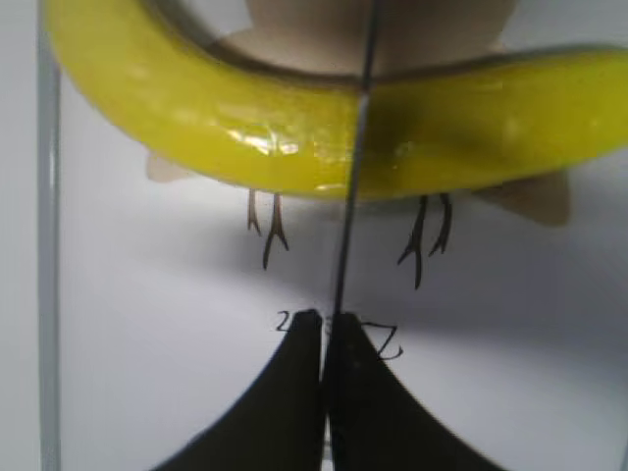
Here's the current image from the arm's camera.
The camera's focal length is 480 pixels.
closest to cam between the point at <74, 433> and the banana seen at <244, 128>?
Looks like the banana seen at <244, 128>.
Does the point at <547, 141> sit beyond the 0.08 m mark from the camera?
Yes.
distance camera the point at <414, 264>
About 0.176 m.
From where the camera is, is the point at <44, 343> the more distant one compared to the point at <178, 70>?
Yes.
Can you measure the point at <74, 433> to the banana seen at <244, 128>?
approx 0.143 m
